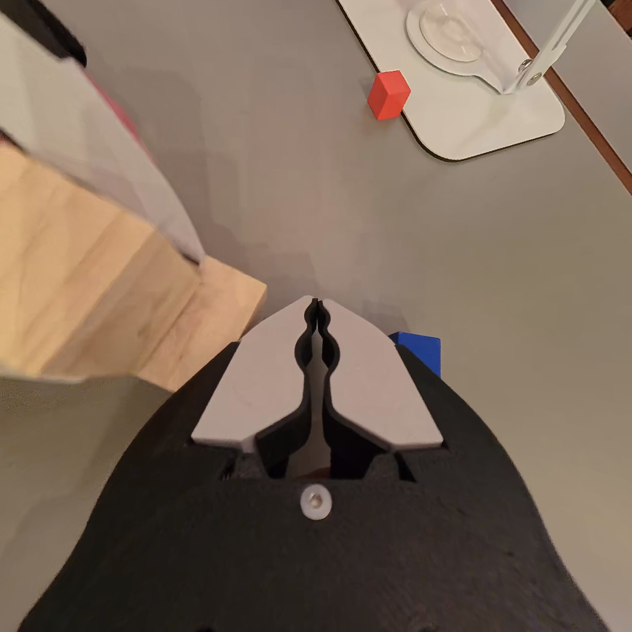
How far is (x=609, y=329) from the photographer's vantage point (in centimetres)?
20.2

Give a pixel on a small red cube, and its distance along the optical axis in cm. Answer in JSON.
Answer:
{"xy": [388, 94], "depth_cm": 18.8}

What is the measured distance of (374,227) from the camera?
7.26 inches

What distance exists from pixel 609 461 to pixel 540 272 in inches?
5.27

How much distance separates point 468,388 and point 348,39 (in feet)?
0.959

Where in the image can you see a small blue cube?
(419, 352)

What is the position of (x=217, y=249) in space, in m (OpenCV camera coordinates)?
(-0.060, -0.040, 0.160)

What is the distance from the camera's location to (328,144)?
193mm

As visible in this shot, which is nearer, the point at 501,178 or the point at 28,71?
the point at 28,71

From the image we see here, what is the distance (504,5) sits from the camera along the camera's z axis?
27.8 cm

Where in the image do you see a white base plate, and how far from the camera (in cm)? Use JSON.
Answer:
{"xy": [479, 116], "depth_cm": 22.5}

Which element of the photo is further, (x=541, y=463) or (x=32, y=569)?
(x=541, y=463)

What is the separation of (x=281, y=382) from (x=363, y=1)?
1.101ft

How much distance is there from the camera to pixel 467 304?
0.184m

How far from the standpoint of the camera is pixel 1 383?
124 mm

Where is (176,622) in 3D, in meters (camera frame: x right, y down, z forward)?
(-0.020, 0.043, 0.038)

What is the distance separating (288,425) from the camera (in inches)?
2.71

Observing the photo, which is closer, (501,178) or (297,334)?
(297,334)

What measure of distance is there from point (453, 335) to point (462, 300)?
1.07 inches

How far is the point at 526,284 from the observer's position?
197mm
